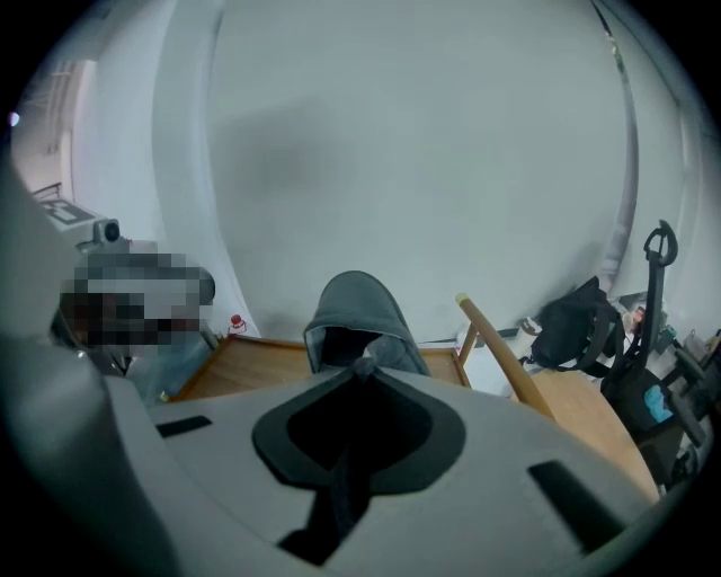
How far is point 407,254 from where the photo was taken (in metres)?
0.464

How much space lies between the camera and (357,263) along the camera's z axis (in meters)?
0.480

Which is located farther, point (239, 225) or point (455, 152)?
point (239, 225)

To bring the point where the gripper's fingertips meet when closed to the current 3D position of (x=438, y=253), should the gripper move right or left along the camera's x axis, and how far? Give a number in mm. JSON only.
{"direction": "right", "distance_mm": 228}

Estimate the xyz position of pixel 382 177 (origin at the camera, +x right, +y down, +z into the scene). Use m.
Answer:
(0.050, -0.264, 0.375)

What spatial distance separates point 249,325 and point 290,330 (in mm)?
147

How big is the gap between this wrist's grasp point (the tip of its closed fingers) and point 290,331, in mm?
566

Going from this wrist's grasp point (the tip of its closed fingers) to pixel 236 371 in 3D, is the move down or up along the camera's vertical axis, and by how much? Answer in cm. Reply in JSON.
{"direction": "down", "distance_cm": 17.2}

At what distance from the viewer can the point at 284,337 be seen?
0.605 meters

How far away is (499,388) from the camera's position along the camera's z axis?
0.475m

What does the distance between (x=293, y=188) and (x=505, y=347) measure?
567 mm

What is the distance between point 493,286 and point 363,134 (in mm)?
610

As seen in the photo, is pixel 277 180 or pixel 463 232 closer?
pixel 277 180

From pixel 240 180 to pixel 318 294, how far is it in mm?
414

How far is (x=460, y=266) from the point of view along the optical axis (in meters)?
0.474

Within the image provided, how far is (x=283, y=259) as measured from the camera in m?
0.478

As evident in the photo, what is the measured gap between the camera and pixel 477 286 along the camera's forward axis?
19.83 inches

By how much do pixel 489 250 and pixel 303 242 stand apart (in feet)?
1.831

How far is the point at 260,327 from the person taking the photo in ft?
1.931

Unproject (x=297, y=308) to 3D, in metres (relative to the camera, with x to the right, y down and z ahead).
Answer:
(-0.217, 0.080, 0.549)

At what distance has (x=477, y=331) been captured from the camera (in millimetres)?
308

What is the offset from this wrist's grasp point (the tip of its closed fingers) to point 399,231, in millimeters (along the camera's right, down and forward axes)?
(107, -195, 329)

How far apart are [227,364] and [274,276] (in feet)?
0.962

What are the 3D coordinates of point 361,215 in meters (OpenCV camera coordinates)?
(-0.002, -0.179, 0.421)

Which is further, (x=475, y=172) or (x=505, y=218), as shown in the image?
(x=505, y=218)
